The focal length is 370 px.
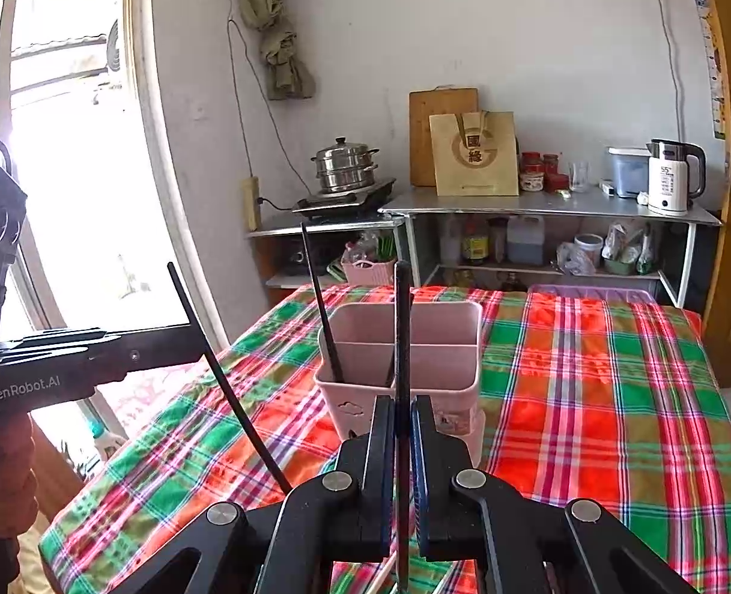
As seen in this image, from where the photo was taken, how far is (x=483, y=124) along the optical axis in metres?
1.168

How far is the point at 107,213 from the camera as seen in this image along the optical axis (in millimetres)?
3006

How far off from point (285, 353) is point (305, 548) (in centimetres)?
53.7

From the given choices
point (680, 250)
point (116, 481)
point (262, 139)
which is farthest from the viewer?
point (262, 139)

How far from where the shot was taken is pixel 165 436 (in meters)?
0.440

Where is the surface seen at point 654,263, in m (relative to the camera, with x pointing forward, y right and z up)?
(1.180, 1.185, 0.156)

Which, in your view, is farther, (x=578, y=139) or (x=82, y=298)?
(x=82, y=298)

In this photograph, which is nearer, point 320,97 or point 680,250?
point 680,250

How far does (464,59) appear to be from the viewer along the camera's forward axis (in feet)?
4.313

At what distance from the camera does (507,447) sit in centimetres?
33.6

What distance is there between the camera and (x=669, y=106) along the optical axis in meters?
0.975

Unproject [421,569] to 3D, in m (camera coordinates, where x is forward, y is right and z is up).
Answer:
(0.240, 0.041, -0.222)

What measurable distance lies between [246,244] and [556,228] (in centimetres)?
135.1

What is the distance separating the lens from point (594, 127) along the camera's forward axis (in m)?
1.189

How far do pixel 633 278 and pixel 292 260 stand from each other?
1.513 meters

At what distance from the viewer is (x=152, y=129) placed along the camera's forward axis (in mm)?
1163

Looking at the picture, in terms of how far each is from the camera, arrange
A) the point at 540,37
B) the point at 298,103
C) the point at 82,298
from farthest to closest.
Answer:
the point at 82,298 > the point at 298,103 > the point at 540,37

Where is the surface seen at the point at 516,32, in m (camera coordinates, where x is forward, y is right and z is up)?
(1.157, 0.595, 1.122)

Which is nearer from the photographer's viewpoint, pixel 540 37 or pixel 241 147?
pixel 540 37

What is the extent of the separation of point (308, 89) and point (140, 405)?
1797 millimetres

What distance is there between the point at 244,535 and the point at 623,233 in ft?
4.838

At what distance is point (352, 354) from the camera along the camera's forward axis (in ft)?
1.163

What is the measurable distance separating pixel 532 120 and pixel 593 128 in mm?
267
